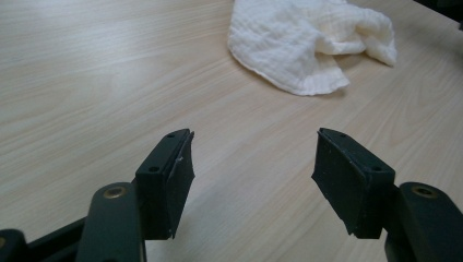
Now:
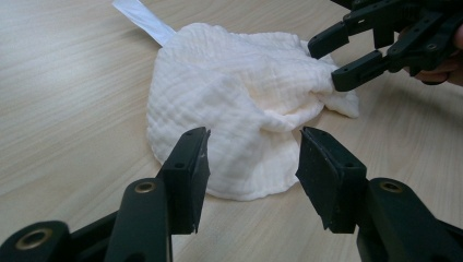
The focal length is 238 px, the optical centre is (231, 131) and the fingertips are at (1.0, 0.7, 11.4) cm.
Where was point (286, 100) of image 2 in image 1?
[336, 32]
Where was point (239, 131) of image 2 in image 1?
[300, 40]
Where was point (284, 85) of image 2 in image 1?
[336, 19]
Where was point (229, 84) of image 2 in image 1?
[296, 9]
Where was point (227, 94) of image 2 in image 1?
[293, 15]
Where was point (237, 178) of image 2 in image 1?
[294, 74]
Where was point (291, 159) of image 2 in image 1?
[335, 78]
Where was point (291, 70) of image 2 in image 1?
[343, 8]
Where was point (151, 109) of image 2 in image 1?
[234, 22]
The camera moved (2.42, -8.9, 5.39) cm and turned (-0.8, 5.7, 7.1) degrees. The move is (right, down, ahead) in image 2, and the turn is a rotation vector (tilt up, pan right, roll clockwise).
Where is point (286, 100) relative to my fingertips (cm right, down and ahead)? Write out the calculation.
Same point in image 1: (336, 32)
Lens distortion: small
Without the rotation = (336, 32) rotated by (0.8, -5.7, -7.1) degrees = (297, 21)
Shift in y = 21 - 100 = -79 px
Pixels from centre = 21 - 131 = -110 px
Depth = (focal length * move down - pixels from centre * move ahead) / shift = (238 * (-8.9) - (-110) * 5.39) / (-79) = (-2118.2 - (-592.9)) / (-79) = -1525.3 / (-79) = 19.3 cm
Right of the camera = (x - centre x) * depth / focal length = (286 - 231) * 19.3 / 238 = 4.5 cm
Down from the camera = (y - centre y) * depth / focal length = (100 - 131) * 19.3 / 238 = -2.5 cm
Offset = (right, down, depth) - fingertips = (4.5, -2.5, 19.3) - (1.0, 0.7, 11.4) = (3.5, -3.2, 7.9) cm
Between the fingers? no
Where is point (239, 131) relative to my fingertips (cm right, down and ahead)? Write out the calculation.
Same point in image 1: (300, 40)
Lens distortion: small
Without the rotation = (300, 40) rotated by (0.8, -5.7, -7.1) degrees = (264, 32)
Shift in y = 32 - 131 = -99 px
Pixels from centre = 32 - 131 = -99 px
Depth = (focal length * move down - pixels from centre * move ahead) / shift = (238 * (-8.9) - (-99) * 5.39) / (-99) = (-2118.2 - (-533.61)) / (-99) = -1584.59 / (-99) = 16.0 cm
Right of the camera = (x - centre x) * depth / focal length = (239 - 231) * 16.0 / 238 = 0.5 cm
Down from the camera = (y - centre y) * depth / focal length = (131 - 131) * 16.0 / 238 = 0.0 cm
Offset = (right, down, depth) - fingertips = (0.5, 0.0, 16.0) - (1.0, 0.7, 11.4) = (-0.5, -0.7, 4.6) cm
Between the fingers? no
